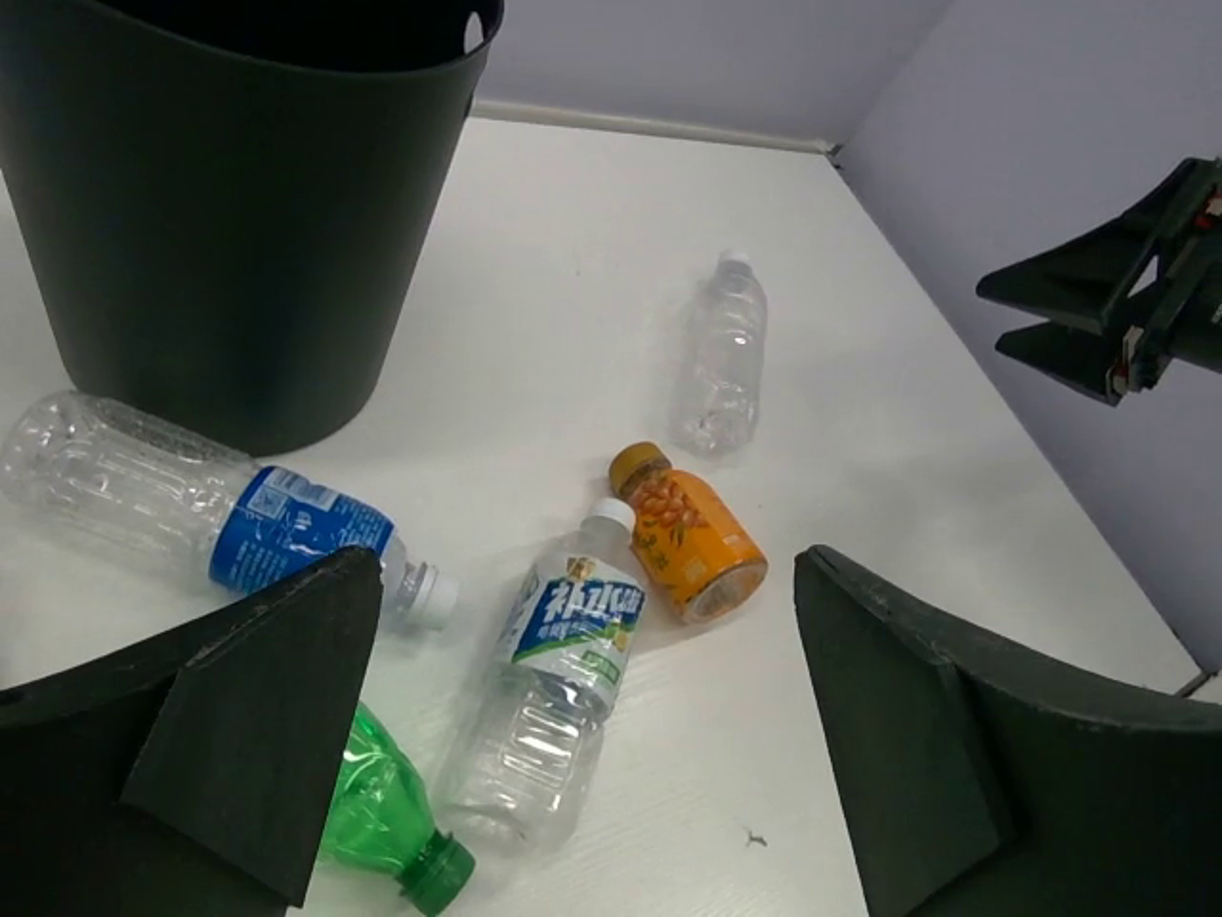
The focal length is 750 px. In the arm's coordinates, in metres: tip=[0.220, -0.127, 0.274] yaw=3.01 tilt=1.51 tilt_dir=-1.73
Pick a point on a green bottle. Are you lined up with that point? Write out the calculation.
Green bottle: pixel (379, 830)
Going straight down, the gripper lands at: (397, 786)
Error right in the image ≈ -0.005 m
Error up in the image ≈ -0.017 m
Image right, in the arm's axes = (cos(yaw), sin(yaw)) = (cos(3.01), sin(3.01)) = (-0.991, 0.131)
Image up, in the arm's axes = (-sin(yaw), cos(yaw)) = (-0.131, -0.991)
Move = error right × image right + error up × image up = -0.005 × (-0.991, 0.131) + (-0.017) × (-0.131, -0.991) = (0.007, 0.016) m
Target = tip + move = (0.220, -0.127) + (0.007, 0.016) = (0.227, -0.111) m
Distance to move = √(0.007² + 0.016²) = 0.017 m
Lined up (within 0.02 m)? 0.017 < 0.02, so yes
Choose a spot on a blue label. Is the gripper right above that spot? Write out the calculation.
Blue label: pixel (287, 524)
Going straight down, the gripper lands at: (397, 786)
Error right in the image ≈ -0.070 m
Error up in the image ≈ 0.106 m
Image right, in the arm's axes = (cos(yaw), sin(yaw)) = (cos(3.01), sin(3.01)) = (-0.991, 0.131)
Image up, in the arm's axes = (-sin(yaw), cos(yaw)) = (-0.131, -0.991)
Move = error right × image right + error up × image up = -0.070 × (-0.991, 0.131) + 0.106 × (-0.131, -0.991) = (0.055, -0.114) m
Target = tip + move = (0.220, -0.127) + (0.055, -0.114) = (0.275, -0.241) m
Distance to move = √(0.055² + (-0.114)²) = 0.127 m
Lined up (within 0.02 m)? 0.127 ≥ 0.02, so no
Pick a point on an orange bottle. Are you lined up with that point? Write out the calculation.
Orange bottle: pixel (690, 539)
Going straight down, the gripper lands at: (397, 786)
Error right in the image ≈ 0.145 m
Error up in the image ≈ 0.147 m
Image right, in the arm's axes = (cos(yaw), sin(yaw)) = (cos(3.01), sin(3.01)) = (-0.991, 0.131)
Image up, in the arm's axes = (-sin(yaw), cos(yaw)) = (-0.131, -0.991)
Move = error right × image right + error up × image up = 0.145 × (-0.991, 0.131) + 0.147 × (-0.131, -0.991) = (-0.163, -0.127) m
Target = tip + move = (0.220, -0.127) + (-0.163, -0.127) = (0.057, -0.254) m
Distance to move = √((-0.163)² + (-0.127)²) = 0.207 m
Lined up (within 0.02 m)? 0.207 ≥ 0.02, so no
